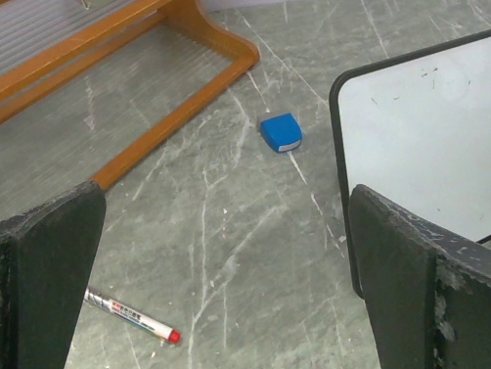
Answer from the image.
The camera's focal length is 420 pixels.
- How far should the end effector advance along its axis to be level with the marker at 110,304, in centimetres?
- about 4 cm
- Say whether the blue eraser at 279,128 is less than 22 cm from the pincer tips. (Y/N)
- N
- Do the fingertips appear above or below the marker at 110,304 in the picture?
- above
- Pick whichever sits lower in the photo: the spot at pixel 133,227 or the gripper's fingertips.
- the spot at pixel 133,227
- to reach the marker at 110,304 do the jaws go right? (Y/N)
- N
